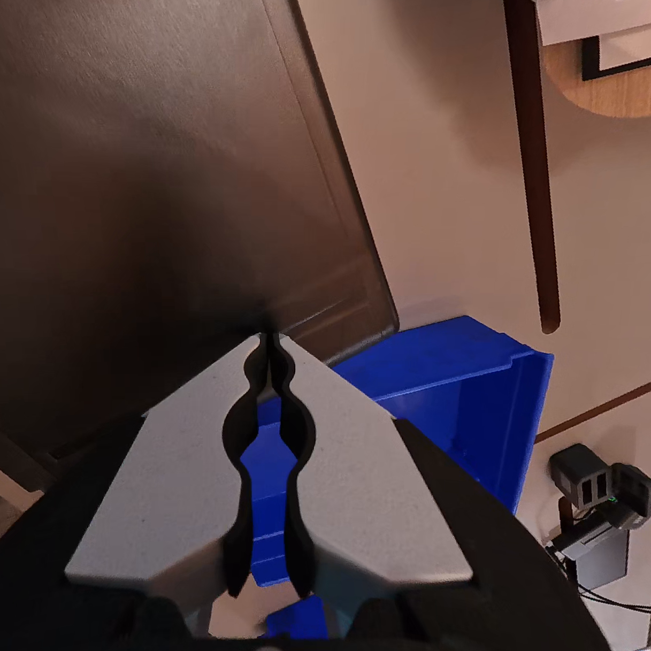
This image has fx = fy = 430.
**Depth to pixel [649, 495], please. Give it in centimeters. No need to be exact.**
57 centimeters

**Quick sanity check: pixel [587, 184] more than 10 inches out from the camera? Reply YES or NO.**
YES

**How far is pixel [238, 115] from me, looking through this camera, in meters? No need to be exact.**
0.12 meters

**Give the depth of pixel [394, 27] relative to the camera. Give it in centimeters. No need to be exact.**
32 centimeters

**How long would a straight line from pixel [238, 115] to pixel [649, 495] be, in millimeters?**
669 millimeters

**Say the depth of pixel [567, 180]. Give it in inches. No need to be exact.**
16 inches

